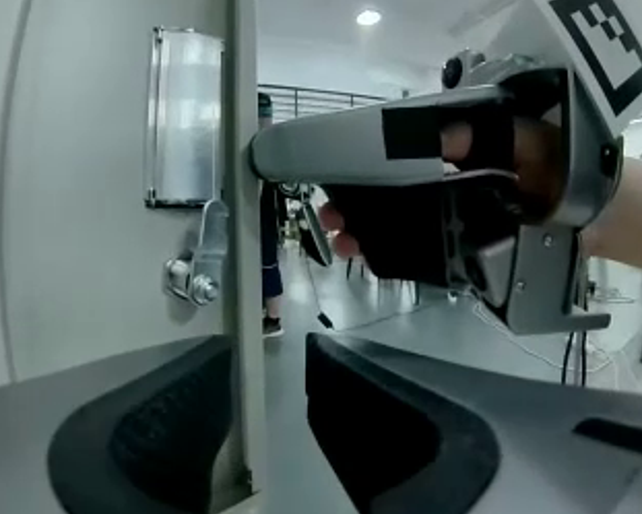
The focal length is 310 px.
Estimate the distance between the camera and the surface at 279,27. 531.4cm
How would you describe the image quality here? Indoor lighting, slightly soft and low-resolution
Between the surface at 327,69 and the spot at 182,116, which is nearer the lens? The spot at 182,116
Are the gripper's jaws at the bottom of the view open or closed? The gripper is open, with a clear gap between its two dark-padded jaws.
distance from the spot at 182,116 to the surface at 279,27? 699.5cm
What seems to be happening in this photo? Someone using a hand-held gripper device seems to be working at the edge of a pale cabinet or door panel.
